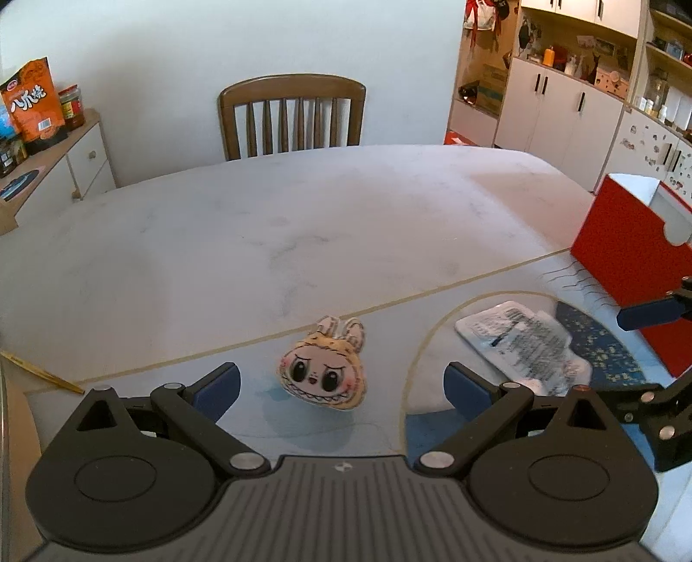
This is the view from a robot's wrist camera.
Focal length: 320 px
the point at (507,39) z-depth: 72.7 inches
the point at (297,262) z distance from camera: 10.7 inches
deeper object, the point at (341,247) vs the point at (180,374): The point at (341,247)
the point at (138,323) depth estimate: 8.5 inches
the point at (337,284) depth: 10.0 inches
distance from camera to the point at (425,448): 6.5 inches
